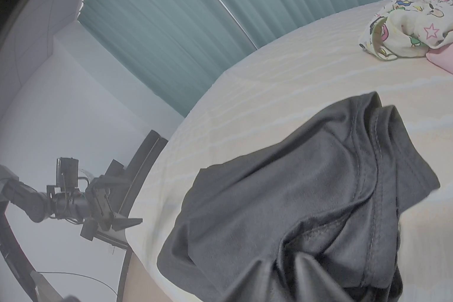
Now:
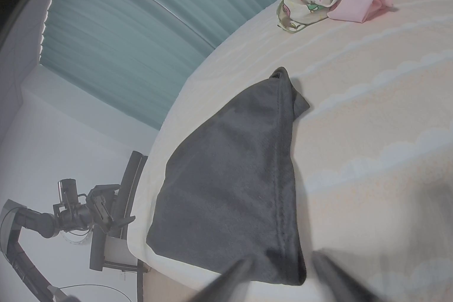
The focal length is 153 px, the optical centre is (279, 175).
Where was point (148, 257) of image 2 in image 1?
[150, 266]
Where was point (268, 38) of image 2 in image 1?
[344, 55]
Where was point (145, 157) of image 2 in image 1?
[163, 140]
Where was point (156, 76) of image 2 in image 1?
[193, 62]
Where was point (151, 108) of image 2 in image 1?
[180, 93]
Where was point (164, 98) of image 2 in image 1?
[195, 85]
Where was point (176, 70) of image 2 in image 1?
[214, 61]
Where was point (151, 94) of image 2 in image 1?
[183, 79]
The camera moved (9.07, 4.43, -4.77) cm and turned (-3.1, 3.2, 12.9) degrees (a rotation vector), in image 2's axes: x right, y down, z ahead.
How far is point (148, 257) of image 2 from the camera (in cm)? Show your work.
Same point in image 1: (150, 266)
Lens distortion: too large to triangulate
Depth ~ 30.1 cm
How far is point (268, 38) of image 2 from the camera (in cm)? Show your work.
Same point in image 1: (344, 55)
Lens distortion: too large to triangulate
Depth ~ 30.9 cm
